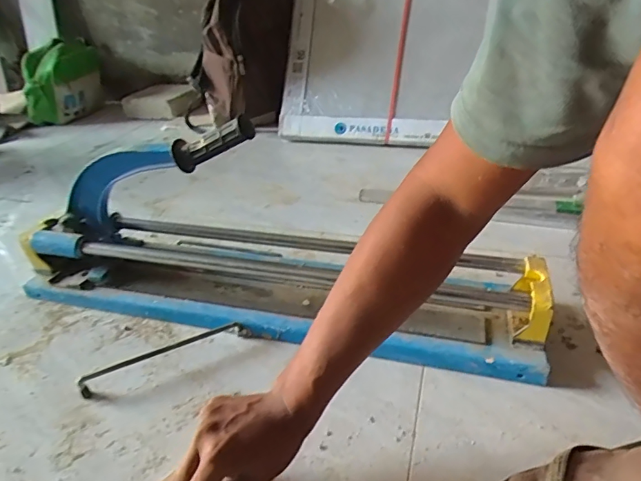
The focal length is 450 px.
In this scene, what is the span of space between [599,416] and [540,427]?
0.072 metres

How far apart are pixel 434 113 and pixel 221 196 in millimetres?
623

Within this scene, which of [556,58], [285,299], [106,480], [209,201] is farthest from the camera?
[209,201]

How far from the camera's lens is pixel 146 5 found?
71.88 inches

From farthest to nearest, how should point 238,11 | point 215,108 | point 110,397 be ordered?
point 215,108, point 238,11, point 110,397

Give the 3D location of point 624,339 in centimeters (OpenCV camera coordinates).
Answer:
(15.9, 5.2, 23.6)

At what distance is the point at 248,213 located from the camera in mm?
1042

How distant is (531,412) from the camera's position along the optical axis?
51.6 cm

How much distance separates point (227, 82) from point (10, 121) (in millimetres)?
1023

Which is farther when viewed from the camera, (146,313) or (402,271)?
(146,313)

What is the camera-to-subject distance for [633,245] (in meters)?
0.176

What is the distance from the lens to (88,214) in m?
0.750

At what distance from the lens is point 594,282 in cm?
22.4

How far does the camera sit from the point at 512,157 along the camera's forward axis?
28.7 cm

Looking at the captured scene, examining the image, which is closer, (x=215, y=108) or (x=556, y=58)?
(x=556, y=58)

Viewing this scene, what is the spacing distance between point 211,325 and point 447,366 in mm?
336

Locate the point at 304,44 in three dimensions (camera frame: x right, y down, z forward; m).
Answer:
(-0.046, -0.570, 1.318)

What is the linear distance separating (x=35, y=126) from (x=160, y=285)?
1.444 meters

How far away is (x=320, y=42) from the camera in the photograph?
1347mm

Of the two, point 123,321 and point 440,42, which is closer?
point 123,321

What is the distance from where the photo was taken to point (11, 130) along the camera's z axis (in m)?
1.706

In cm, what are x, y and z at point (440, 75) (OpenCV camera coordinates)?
(33.0, -45.3, 124.0)

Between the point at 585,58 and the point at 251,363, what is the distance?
51.5cm
